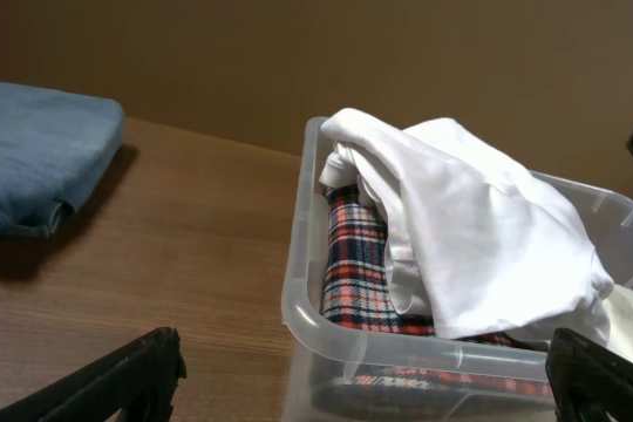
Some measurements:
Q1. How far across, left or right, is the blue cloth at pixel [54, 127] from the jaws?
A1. 31.7 centimetres left.

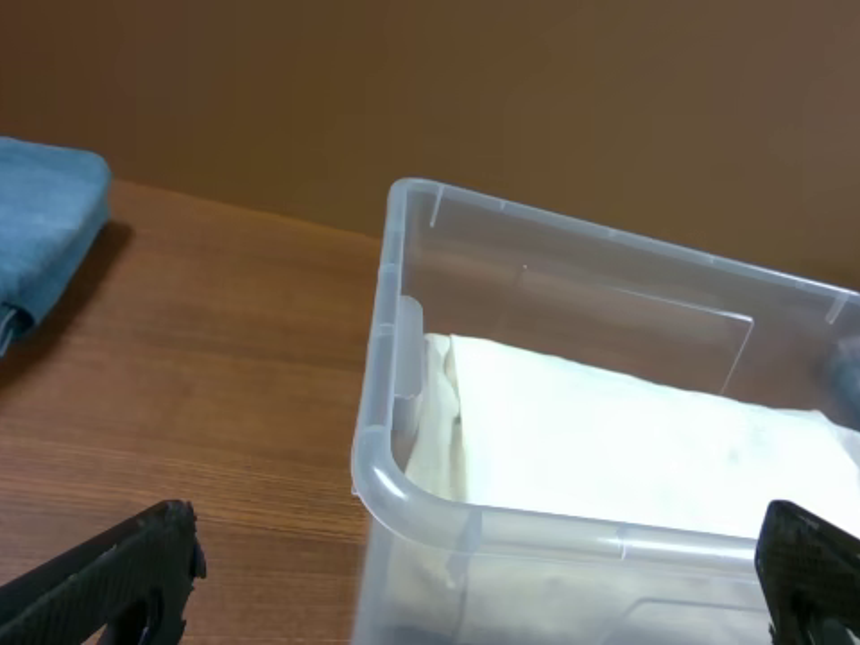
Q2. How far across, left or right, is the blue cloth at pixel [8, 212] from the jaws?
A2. 30.4 centimetres left.

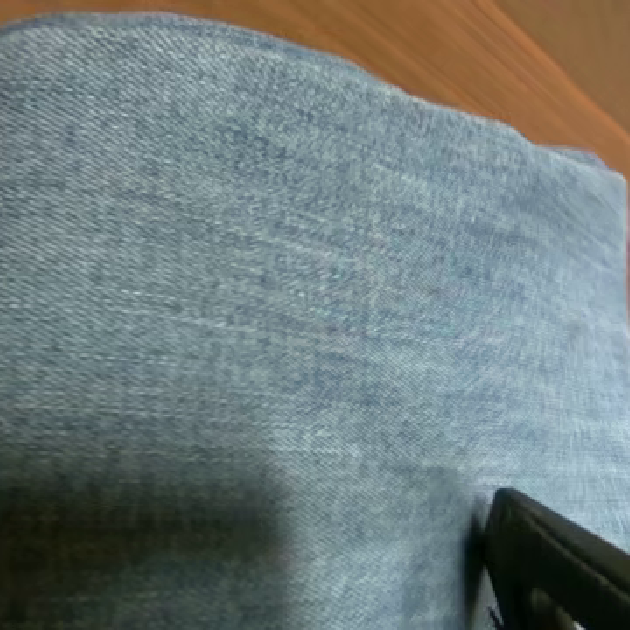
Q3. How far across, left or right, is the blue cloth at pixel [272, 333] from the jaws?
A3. 0.7 centimetres right.

